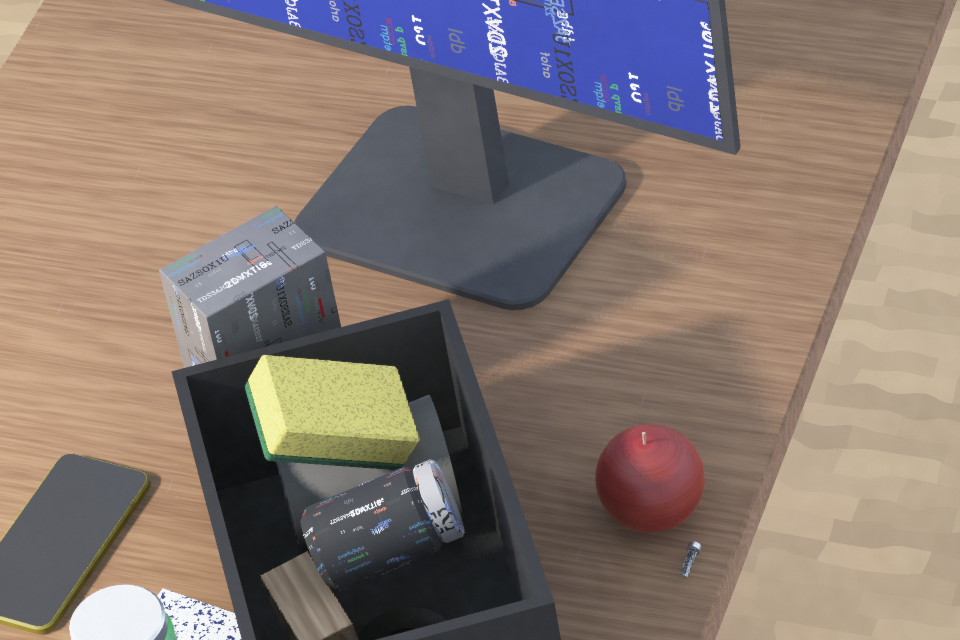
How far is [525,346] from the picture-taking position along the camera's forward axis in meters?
2.782

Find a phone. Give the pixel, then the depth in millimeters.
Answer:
(63, 538), 2691 millimeters

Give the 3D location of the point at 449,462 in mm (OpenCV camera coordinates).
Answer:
(-21, 98, 2596)

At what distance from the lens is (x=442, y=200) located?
9.494 ft

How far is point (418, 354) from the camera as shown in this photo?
266.9 cm

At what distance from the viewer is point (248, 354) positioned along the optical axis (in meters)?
2.639

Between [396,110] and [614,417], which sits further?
[396,110]

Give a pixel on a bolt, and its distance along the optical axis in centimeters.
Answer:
(689, 559), 260.2 centimeters

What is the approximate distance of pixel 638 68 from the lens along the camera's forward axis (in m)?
2.681

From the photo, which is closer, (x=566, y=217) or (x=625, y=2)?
(x=625, y=2)

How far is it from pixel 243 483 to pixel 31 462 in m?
0.165

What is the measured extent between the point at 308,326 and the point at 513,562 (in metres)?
0.240

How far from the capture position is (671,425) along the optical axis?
270.5cm

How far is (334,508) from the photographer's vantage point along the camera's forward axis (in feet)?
8.270

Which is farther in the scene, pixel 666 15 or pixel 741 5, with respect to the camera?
pixel 741 5

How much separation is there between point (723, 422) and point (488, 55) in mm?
318

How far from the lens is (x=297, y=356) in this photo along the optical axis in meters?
2.643

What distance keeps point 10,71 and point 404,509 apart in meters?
0.746

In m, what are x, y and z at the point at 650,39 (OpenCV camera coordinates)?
(0.119, -0.196, 2.654)
